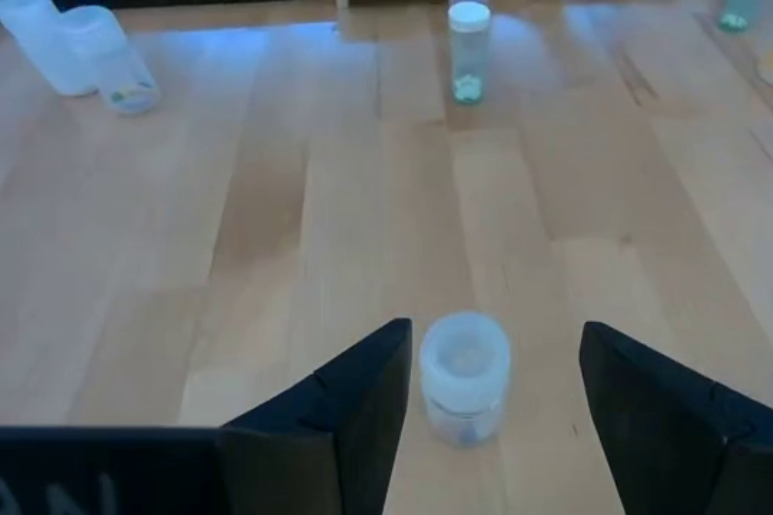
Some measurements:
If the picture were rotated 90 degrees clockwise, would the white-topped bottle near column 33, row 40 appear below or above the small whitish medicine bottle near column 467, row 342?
Above.
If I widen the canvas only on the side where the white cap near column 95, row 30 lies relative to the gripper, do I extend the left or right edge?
Left.
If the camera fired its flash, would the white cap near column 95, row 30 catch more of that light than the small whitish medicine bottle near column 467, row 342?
No.
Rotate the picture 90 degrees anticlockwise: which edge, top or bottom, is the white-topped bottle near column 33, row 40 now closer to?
Bottom.
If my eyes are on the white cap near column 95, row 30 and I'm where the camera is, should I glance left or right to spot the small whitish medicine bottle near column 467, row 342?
Right.
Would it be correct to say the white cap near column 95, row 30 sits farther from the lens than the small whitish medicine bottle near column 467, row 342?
Yes.
